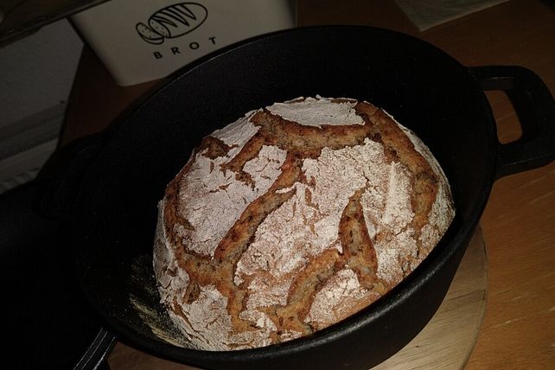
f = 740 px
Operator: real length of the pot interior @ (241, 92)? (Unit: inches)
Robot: 10.8 in, roughly.
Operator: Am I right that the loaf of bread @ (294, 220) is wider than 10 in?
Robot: No.
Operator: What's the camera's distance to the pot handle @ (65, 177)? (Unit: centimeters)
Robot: About 47.5 cm from the camera.
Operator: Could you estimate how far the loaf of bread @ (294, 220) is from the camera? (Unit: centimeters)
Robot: It's 42.2 cm away.
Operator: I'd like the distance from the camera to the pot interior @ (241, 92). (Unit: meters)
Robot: That's 0.515 m.
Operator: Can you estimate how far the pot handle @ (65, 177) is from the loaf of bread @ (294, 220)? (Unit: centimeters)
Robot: Straight line: 15.8 cm.
